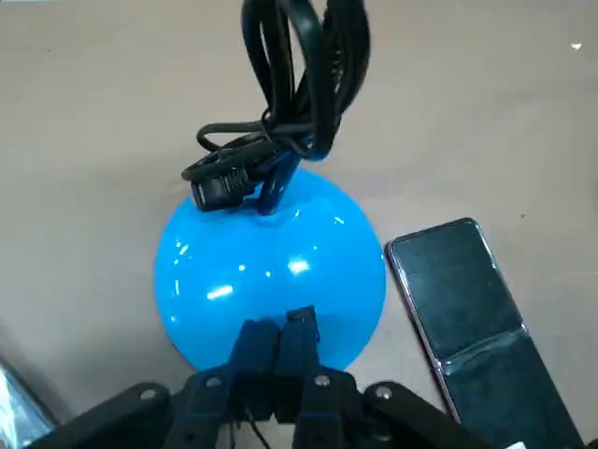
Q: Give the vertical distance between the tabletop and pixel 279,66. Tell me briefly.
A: Its height is 5.3 inches.
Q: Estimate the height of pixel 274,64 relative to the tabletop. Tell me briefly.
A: It's 5.3 inches up.
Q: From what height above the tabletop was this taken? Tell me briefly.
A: It's 8.7 inches up.
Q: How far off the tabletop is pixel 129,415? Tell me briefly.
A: Its height is 4.6 inches.
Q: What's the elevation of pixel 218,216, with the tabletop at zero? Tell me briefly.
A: It's 0.6 inches up.
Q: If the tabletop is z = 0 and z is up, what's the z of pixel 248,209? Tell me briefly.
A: Its height is 1.1 inches.
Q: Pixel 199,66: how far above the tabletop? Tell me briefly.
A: Its height is 0.0 inches.
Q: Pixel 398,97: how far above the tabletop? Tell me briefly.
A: It's 0.0 inches up.
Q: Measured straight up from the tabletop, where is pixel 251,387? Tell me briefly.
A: Its height is 4.1 inches.
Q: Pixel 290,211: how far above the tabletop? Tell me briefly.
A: It's 0.7 inches up.
